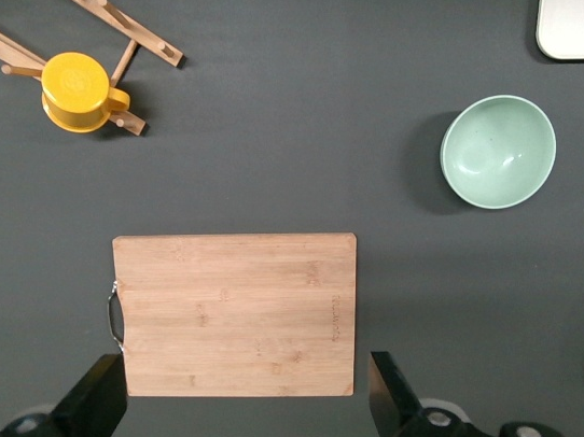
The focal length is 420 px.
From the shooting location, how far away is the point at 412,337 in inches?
23.82

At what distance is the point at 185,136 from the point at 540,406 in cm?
64.5

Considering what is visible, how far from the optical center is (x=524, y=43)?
1.774 feet

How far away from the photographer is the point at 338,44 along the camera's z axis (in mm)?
536

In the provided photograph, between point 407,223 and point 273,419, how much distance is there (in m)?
0.35

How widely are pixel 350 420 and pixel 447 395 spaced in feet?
0.49

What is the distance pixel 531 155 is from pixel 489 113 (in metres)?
0.07

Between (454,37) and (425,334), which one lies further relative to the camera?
(425,334)

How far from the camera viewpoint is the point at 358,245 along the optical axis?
58.1cm

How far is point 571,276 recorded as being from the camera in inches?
23.38

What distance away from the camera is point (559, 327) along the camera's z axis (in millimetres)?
607

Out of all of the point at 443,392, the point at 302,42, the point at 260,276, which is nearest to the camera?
the point at 302,42

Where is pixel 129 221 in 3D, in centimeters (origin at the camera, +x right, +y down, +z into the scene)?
(-22.5, 0.4, 56.9)

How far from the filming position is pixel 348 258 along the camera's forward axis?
0.57 m

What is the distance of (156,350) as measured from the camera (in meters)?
0.59

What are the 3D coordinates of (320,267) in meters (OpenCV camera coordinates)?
(0.038, 0.067, 0.572)

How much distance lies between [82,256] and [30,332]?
5.70 inches

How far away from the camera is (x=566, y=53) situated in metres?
0.54

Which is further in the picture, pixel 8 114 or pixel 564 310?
pixel 564 310

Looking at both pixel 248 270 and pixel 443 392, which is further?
pixel 443 392

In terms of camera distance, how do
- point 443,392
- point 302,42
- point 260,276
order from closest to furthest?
point 302,42 → point 260,276 → point 443,392

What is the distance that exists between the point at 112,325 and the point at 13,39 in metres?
0.41

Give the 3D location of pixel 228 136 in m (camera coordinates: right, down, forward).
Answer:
(-0.084, -0.109, 0.553)
